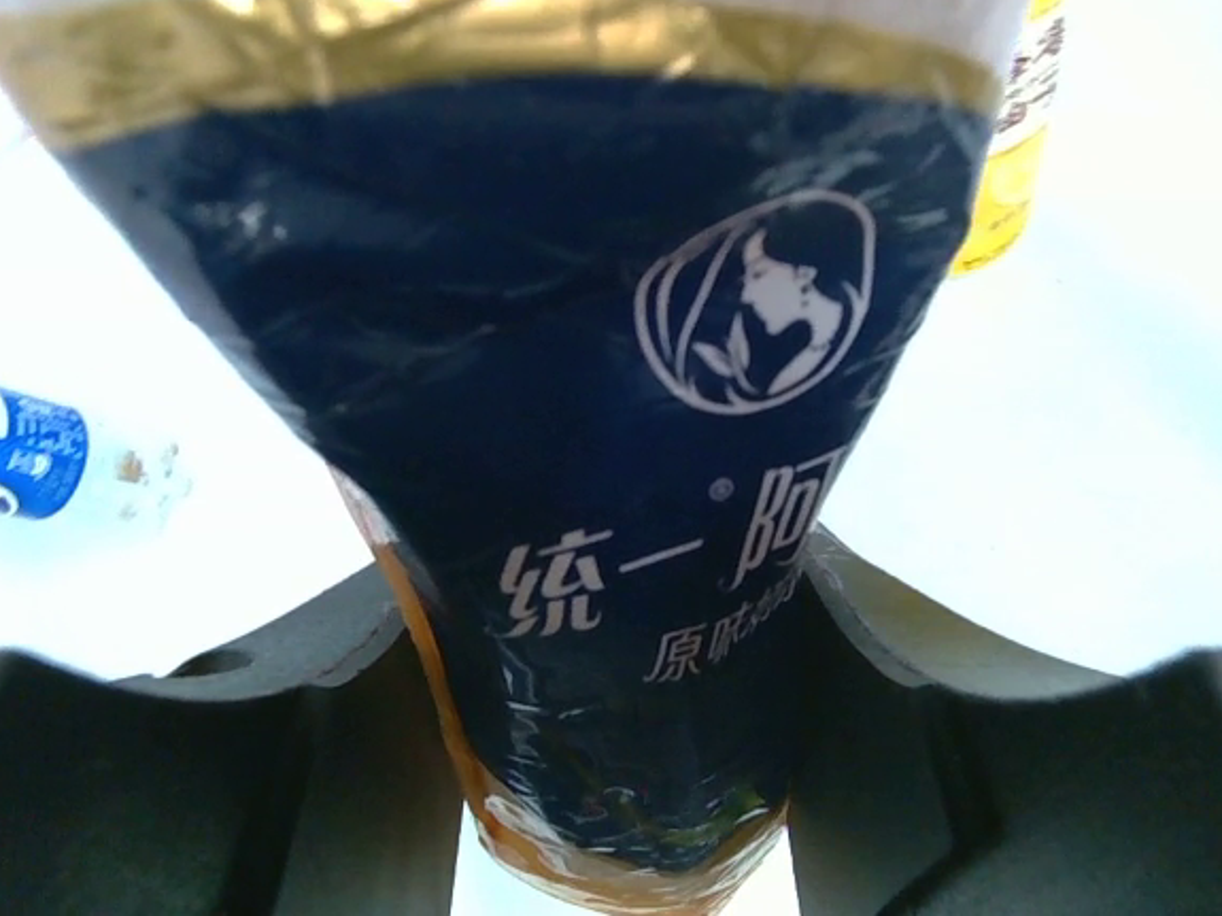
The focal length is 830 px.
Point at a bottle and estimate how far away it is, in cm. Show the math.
Location: (39, 460)
Opposite edges: (49, 519), (76, 412)
Span in pixels = sqrt((76 - 49)**2 + (519 - 412)**2) = 110 px
Real span ~ 5.1 cm
Depth = focal length * real span / span in pixels = 830 * 5.1 / 110 = 38.5 cm
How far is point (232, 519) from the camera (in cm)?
43.4
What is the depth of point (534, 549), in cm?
7.1
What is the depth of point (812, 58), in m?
0.053
